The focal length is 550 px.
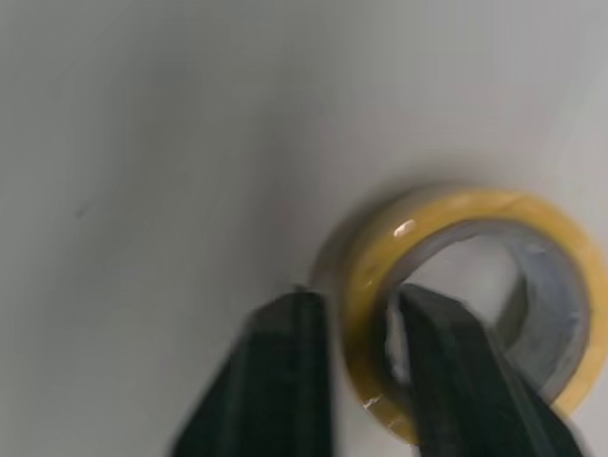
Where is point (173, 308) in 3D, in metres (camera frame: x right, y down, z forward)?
(-0.022, 0.014, 0.094)

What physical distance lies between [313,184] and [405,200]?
1.6 centimetres

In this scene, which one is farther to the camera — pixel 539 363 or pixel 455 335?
pixel 539 363

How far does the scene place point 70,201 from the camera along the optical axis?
92 mm

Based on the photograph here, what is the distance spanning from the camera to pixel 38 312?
0.094m

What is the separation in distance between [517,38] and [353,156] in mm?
34

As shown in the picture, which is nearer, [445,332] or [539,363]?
[445,332]

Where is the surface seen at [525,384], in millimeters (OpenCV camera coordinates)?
(28, 20, 68)

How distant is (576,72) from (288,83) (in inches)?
1.92

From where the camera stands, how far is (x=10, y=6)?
0.086 m

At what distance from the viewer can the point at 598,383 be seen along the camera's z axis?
0.098 metres

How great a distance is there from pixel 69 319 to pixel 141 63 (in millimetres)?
45

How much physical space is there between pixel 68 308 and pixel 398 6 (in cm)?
7.5

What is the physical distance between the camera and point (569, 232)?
0.302ft

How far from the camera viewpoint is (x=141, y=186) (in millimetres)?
92

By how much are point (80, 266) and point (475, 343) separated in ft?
0.213

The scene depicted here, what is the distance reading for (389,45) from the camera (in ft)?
0.295

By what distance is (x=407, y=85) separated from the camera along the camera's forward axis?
91 mm

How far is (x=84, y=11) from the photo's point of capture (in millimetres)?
87

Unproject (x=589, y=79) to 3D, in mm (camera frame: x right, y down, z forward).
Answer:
(48, -25, 92)
